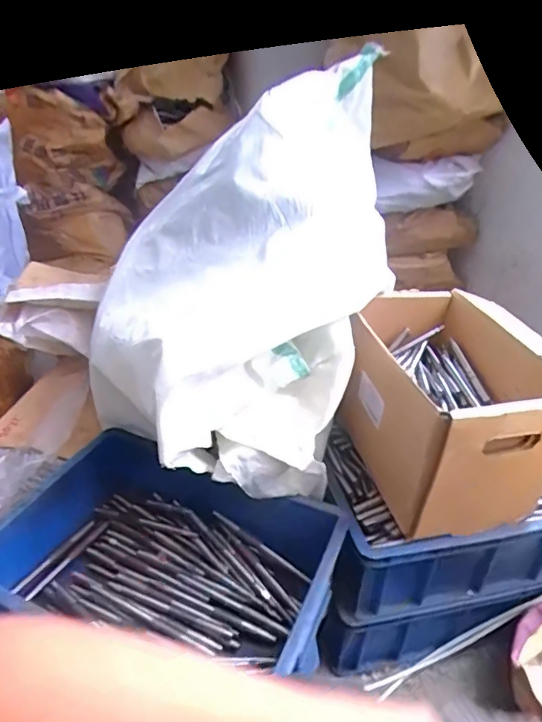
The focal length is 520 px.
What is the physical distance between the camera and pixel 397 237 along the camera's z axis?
133.1 cm

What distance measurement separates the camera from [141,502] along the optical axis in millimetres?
794

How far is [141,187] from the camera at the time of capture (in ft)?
5.67

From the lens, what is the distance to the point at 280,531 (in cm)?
86.6

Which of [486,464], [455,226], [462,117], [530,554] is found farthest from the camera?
[455,226]

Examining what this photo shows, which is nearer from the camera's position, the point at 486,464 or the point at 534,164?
the point at 486,464

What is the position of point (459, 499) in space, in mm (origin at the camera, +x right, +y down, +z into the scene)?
(227, 167, 622)

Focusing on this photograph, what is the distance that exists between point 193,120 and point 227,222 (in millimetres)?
1077

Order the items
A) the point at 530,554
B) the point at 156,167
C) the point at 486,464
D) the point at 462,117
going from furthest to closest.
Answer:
the point at 156,167 > the point at 462,117 > the point at 530,554 > the point at 486,464

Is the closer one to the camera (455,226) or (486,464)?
(486,464)

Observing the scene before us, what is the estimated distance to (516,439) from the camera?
584 millimetres

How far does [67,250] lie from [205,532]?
46.22 inches

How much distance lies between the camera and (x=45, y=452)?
0.77 m

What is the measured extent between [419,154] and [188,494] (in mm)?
966

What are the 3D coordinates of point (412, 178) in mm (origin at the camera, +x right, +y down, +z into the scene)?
(350, -451, 1278)

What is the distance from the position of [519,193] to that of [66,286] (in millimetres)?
1046

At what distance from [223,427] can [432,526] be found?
28.5cm

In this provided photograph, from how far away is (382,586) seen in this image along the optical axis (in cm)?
65.8

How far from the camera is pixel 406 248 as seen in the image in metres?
1.35

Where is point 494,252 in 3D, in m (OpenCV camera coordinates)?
(0.579, -0.280, 1.339)

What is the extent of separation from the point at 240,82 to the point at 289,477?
173.6 cm

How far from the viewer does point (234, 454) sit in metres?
0.62

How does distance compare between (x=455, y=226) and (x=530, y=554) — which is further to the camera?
(x=455, y=226)
